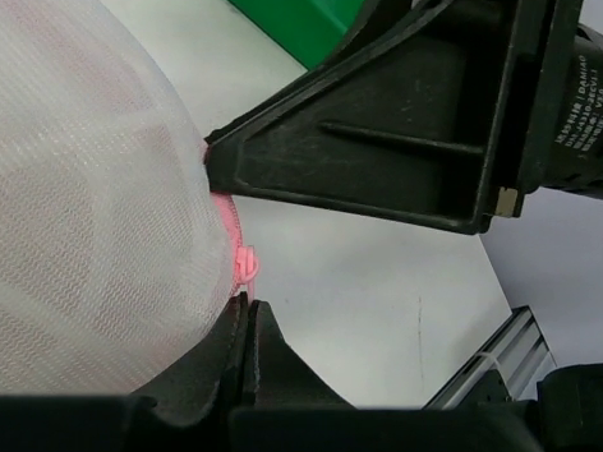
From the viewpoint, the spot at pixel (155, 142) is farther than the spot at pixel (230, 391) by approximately 5.2 centimeters.
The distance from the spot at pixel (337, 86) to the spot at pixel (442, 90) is 3.5 centimeters.
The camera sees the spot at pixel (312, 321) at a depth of 38.6 centimeters.
